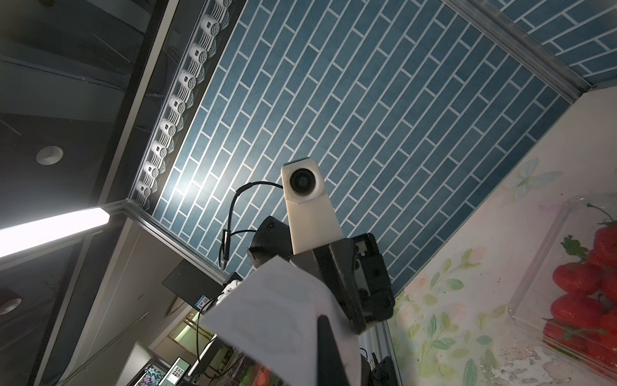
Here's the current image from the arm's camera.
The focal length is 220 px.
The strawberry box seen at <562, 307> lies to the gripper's right.
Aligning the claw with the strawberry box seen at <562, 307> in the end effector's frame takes 12 in to the right and 5 in down.
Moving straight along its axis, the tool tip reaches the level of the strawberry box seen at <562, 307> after 5 in.
